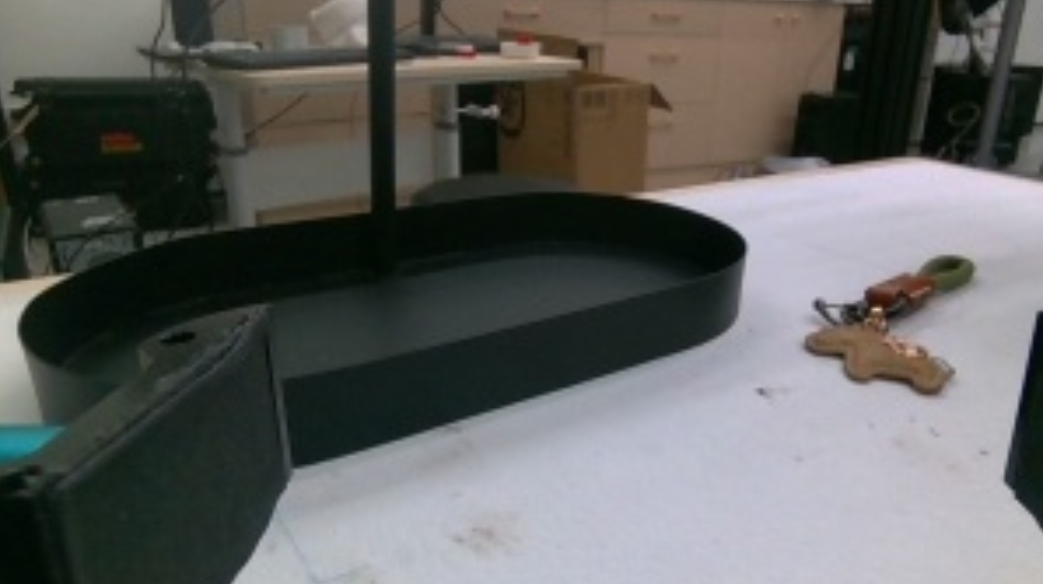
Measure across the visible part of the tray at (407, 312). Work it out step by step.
True size ≈ 24.9 cm
Edges: (31, 380), (738, 281)
Size in the image = √((738 - 31)² + (380 - 281)²) = 714 px
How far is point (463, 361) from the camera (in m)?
0.246
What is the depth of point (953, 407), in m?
0.274
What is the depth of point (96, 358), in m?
0.282
